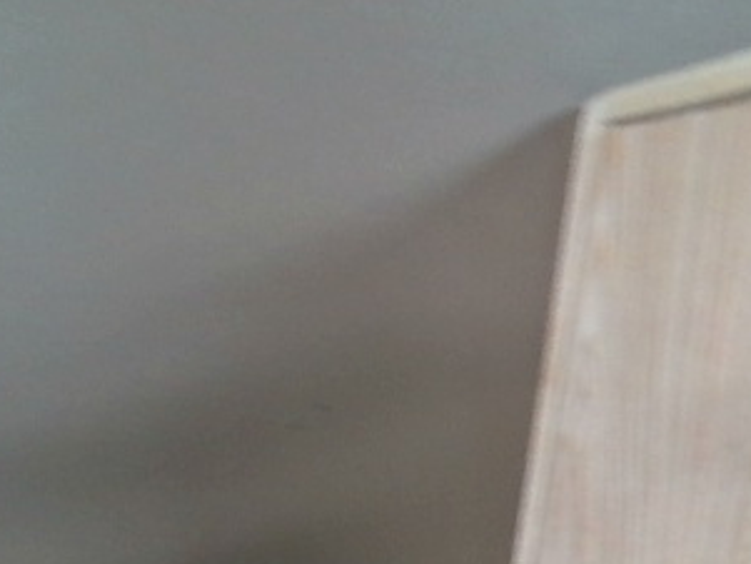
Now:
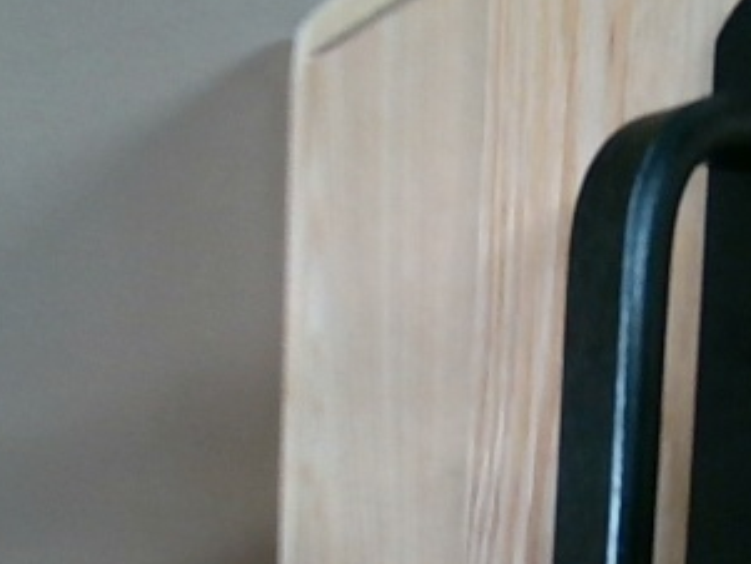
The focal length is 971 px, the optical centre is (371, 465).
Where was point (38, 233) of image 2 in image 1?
[391, 242]
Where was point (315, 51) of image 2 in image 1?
[610, 122]
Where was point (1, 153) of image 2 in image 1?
[375, 181]
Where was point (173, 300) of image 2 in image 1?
[475, 301]
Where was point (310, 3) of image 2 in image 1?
[598, 81]
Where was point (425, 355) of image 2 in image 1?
[710, 361]
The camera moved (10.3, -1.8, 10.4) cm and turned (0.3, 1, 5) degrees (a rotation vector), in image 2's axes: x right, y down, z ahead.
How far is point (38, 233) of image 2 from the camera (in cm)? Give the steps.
Same point in image 1: (391, 242)
Lens distortion: small
Without the rotation = (391, 242) rotated by (-0.3, -1, -5) degrees = (355, 247)
Shift in x = 355 - 38 = 317 px
Pixels from centre = 355 - 371 = -16 px
Depth = (focal length · move right - pixels from centre · move ahead) / shift = (971 · 10.3 - (-16) · 10.4) / 317 = (10001.3 - (-166.4)) / 317 = 10167.7 / 317 = 32.1 cm
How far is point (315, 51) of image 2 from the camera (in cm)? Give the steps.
Same point in image 1: (610, 122)
Lens distortion: small
Without the rotation = (610, 122) rotated by (-0.3, -1, -5) degrees = (561, 110)
Shift in x = 561 - 315 = 246 px
Pixels from centre = 561 - 371 = 190 px
Depth = (focal length · move right - pixels from centre · move ahead) / shift = (971 · 10.3 - 190 · 10.4) / 246 = (10001.3 - 1976) / 246 = 8025.3 / 246 = 32.6 cm
